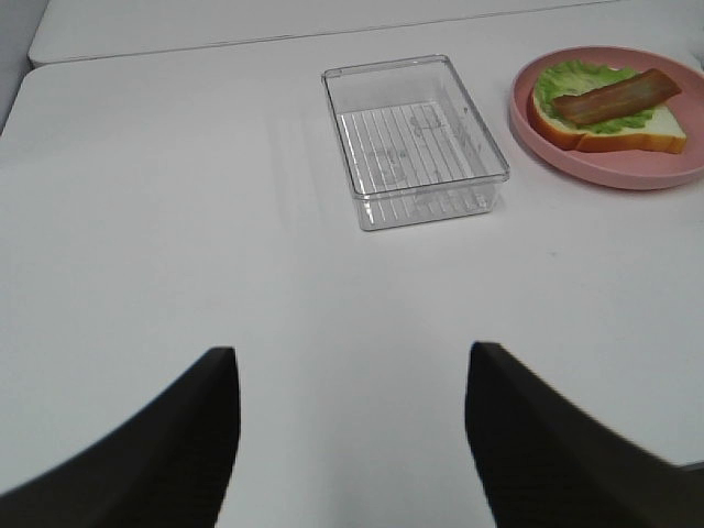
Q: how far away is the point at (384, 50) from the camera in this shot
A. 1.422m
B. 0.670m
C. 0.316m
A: B
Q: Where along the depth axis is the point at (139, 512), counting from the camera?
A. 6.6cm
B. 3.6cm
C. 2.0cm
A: A
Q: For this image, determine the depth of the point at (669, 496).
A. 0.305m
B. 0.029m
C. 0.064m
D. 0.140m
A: C
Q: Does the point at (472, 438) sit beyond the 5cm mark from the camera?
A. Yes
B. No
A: A
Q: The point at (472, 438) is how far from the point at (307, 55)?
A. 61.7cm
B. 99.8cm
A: A
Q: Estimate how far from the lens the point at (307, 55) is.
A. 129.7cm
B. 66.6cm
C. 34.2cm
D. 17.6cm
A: B
